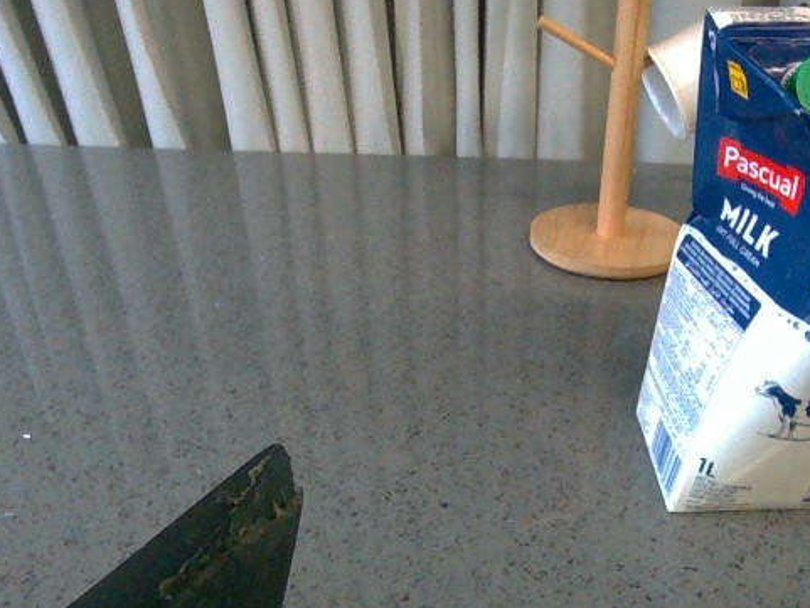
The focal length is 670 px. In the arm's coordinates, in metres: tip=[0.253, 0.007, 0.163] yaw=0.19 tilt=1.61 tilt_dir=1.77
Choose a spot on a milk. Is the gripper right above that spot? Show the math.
Milk: at (777, 263)
Spot straight below the gripper: below the image
Offset right in the image ≈ 0.090 m
Offset up in the image ≈ 0.141 m
Image right, in the arm's axes = (cos(yaw), sin(yaw)) = (cos(0.19), sin(0.19)) = (0.982, 0.189)
Image up, in the arm's axes = (-sin(yaw), cos(yaw)) = (-0.189, 0.982)
Move = offset right · image right + offset up · image up = 0.090 · (0.982, 0.189) + 0.141 · (-0.189, 0.982) = (0.062, 0.155) m
New position = tip + move = (0.253, 0.007) + (0.062, 0.155) = (0.315, 0.162) m
Distance to move = √(0.062² + 0.155²) = 0.167 m
Lined up (within 0.02 m)? 0.167 ≥ 0.02, so no
